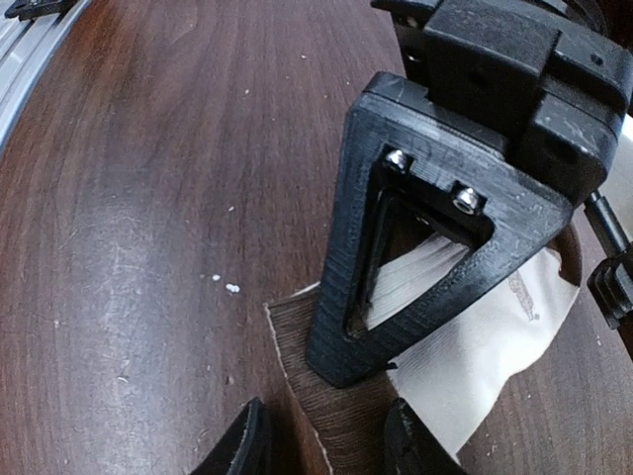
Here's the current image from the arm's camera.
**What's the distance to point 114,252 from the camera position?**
11.0 cm

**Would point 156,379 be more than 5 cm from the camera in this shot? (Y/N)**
Y

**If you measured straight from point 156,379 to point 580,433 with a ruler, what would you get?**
19.4 cm

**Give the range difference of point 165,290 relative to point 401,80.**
2.5 cm

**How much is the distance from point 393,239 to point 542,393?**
10.3 cm

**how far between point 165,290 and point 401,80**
10.2 cm

